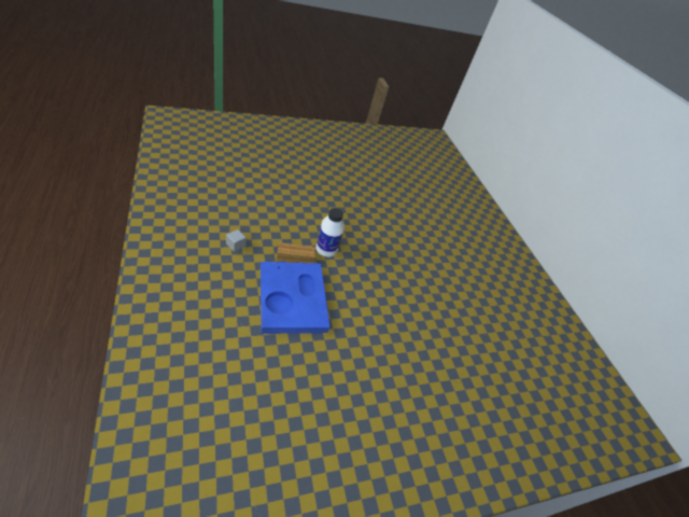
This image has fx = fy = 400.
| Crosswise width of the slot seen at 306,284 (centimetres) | 3.1 |
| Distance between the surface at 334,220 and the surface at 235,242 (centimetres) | 20.7 |
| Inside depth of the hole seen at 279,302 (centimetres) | 1.4 |
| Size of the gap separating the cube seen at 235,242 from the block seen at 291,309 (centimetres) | 6.5 |
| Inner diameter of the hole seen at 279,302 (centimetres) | 5.3 |
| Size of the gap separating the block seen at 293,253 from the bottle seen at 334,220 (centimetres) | 1.2 |
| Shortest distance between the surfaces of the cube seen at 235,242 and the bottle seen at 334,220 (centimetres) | 15.3 |
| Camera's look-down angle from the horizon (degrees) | 45 |
